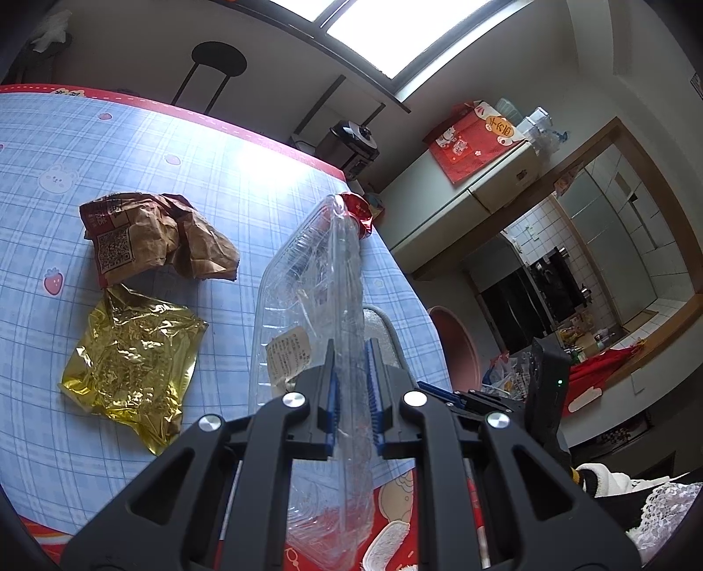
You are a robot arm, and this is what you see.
the surface at (170, 239) ↔ the gold foil wrapper at (132, 360) distance: 11.7 centimetres
the gold foil wrapper at (132, 360) depth: 15.7 centimetres
depth at the crumpled brown paper bag at (154, 237): 17.8 centimetres
camera-to-surface at (373, 61) distance: 120.8 centimetres
the crumpled brown paper bag at (154, 237) to the surface at (267, 385) straight line: 15.1 centimetres
the surface at (466, 322) z distance from camera: 263.0 centimetres
the surface at (170, 239) distance from viewpoint: 21.0 centimetres
lens-to-surface at (560, 414) distance: 15.4 centimetres
